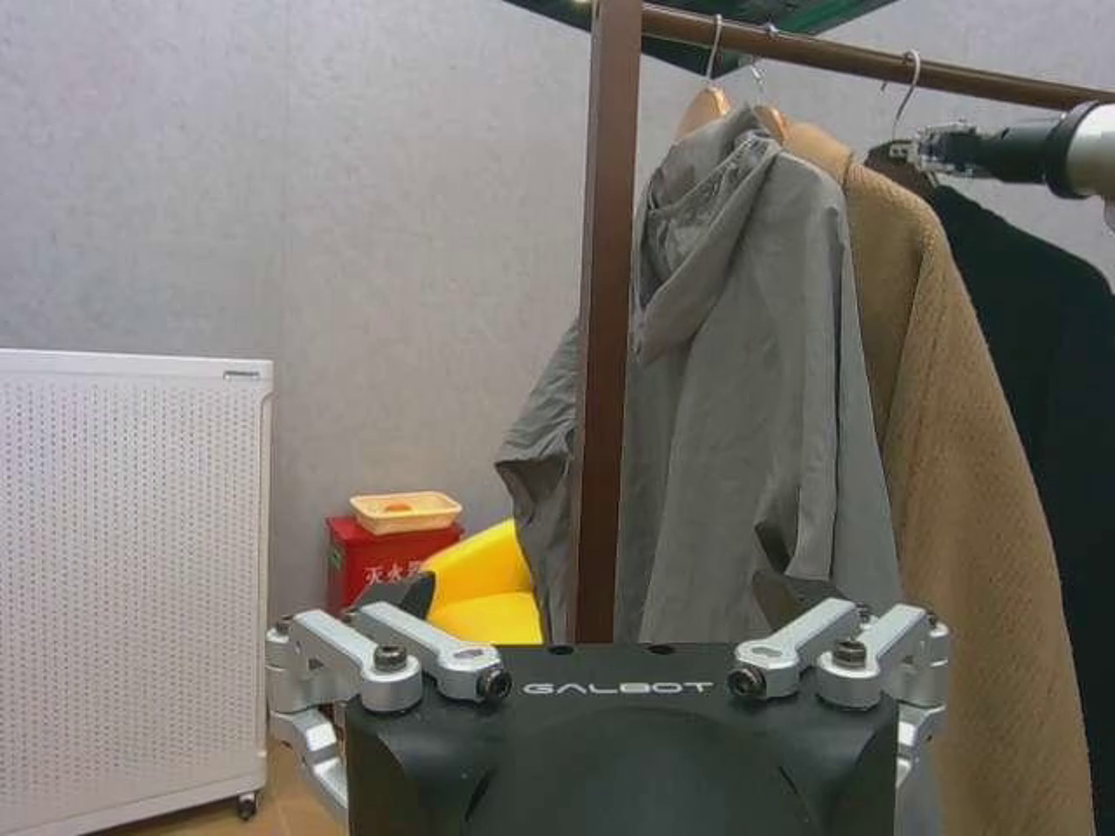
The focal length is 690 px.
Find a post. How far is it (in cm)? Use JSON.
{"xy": [605, 439], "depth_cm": 56.7}
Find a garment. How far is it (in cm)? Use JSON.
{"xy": [978, 561], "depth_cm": 42.1}
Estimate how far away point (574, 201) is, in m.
2.26
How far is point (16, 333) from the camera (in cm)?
157.7
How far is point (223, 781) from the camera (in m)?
1.48
